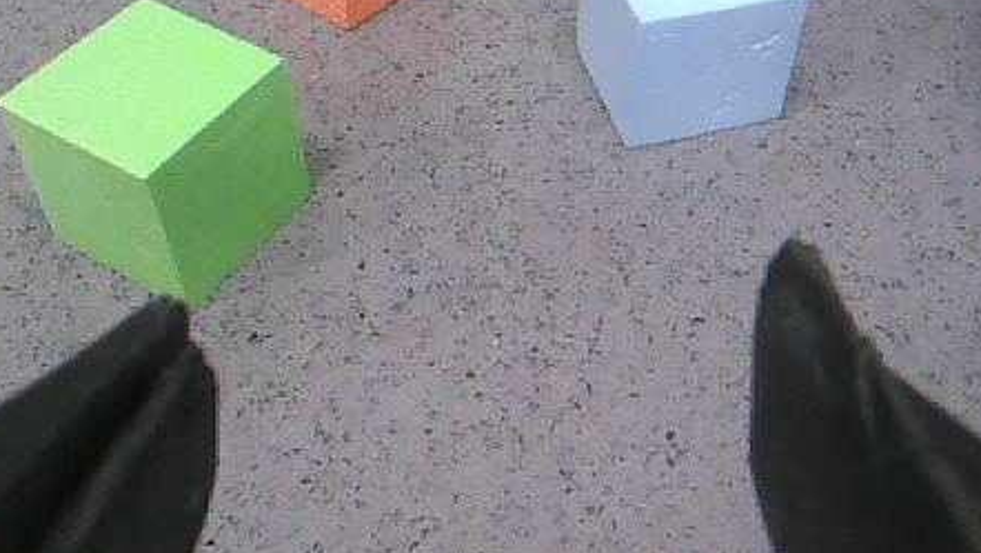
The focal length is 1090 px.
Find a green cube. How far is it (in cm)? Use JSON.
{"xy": [156, 132], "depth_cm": 30.9}
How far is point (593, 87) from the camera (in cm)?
41.3
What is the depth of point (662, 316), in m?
0.338
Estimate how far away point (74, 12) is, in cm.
44.6
